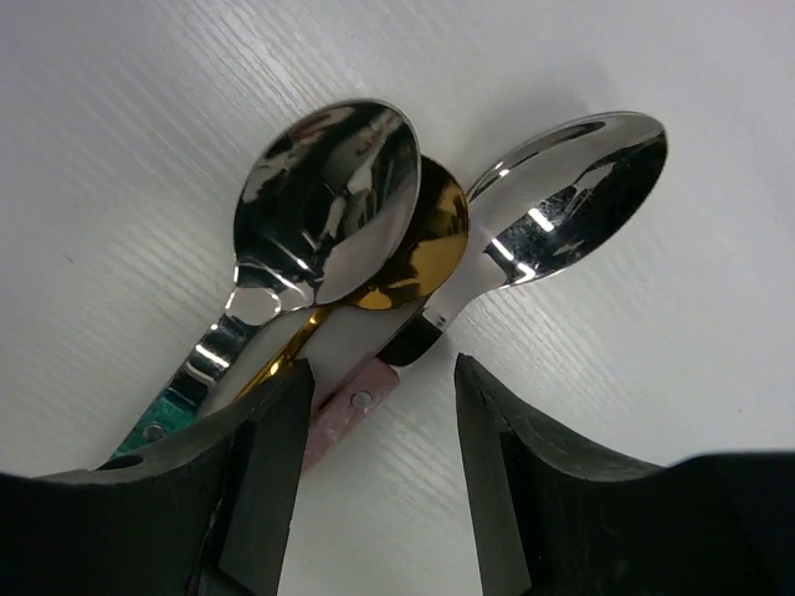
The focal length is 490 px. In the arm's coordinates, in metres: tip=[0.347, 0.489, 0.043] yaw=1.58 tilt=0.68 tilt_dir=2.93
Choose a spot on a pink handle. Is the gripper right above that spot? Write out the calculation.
Pink handle: pixel (354, 404)
Where the gripper would land: (382, 365)
Gap right in the image ≈ -0.009 m
Gap up in the image ≈ -0.011 m
Image right, in the arm's axes = (cos(yaw), sin(yaw)) = (cos(1.58), sin(1.58)) = (-0.009, 1.000)
Image up, in the arm's axes = (-sin(yaw), cos(yaw)) = (-1.000, -0.009)
Move = gap right × image right + gap up × image up = -0.009 × (-0.009, 1.000) + (-0.011) × (-1.000, -0.009) = (0.011, -0.009) m
New position = tip + move = (0.347, 0.489) + (0.011, -0.009) = (0.358, 0.480) m
Length of the move = √(0.011² + (-0.009)²) = 0.014 m
Lined up (within 0.02 m)? 0.014 < 0.02, so yes
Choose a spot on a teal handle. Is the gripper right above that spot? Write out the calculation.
Teal handle: pixel (158, 420)
Where the gripper would land: (382, 365)
Gap right in the image ≈ -0.065 m
Gap up in the image ≈ -0.011 m
Image right, in the arm's axes = (cos(yaw), sin(yaw)) = (cos(1.58), sin(1.58)) = (-0.009, 1.000)
Image up, in the arm's axes = (-sin(yaw), cos(yaw)) = (-1.000, -0.009)
Move = gap right × image right + gap up × image up = -0.065 × (-0.009, 1.000) + (-0.011) × (-1.000, -0.009) = (0.012, -0.065) m
New position = tip + move = (0.347, 0.489) + (0.012, -0.065) = (0.359, 0.424) m
Length of the move = √(0.012² + (-0.065)²) = 0.066 m
Lined up (within 0.02 m)? 0.066 ≥ 0.02, so no
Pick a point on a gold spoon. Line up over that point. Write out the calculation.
Gold spoon: pixel (422, 248)
Where the gripper would land: (382, 365)
Gap right in the image ≈ 0.009 m
Gap up in the image ≈ 0.037 m
Image right, in the arm's axes = (cos(yaw), sin(yaw)) = (cos(1.58), sin(1.58)) = (-0.009, 1.000)
Image up, in the arm's axes = (-sin(yaw), cos(yaw)) = (-1.000, -0.009)
Move = gap right × image right + gap up × image up = 0.009 × (-0.009, 1.000) + 0.037 × (-1.000, -0.009) = (-0.037, 0.009) m
New position = tip + move = (0.347, 0.489) + (-0.037, 0.009) = (0.310, 0.498) m
Length of the move = √((-0.037)² + 0.009²) = 0.038 m
Already lined up (within 0.02 m)? 0.038 ≥ 0.02, so no
